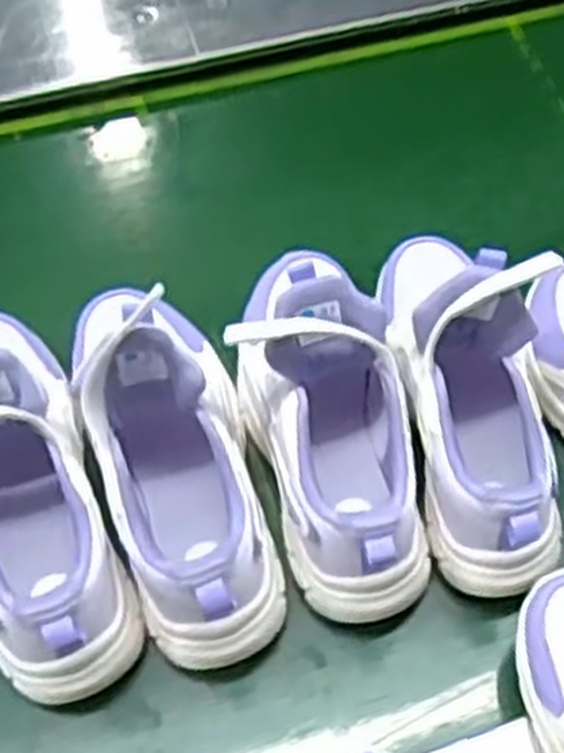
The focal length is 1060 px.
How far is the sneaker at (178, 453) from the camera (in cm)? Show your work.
Opposite edges: (123, 287), (236, 663)
True size across the line of sight: about 23.0 cm
Size in the image = sqrt((236 - 123)^2 + (663 - 287)^2) = 393 px
Distance = focal length * true size / size in the image = 1060 * 23.0 / 393 = 62.0 cm
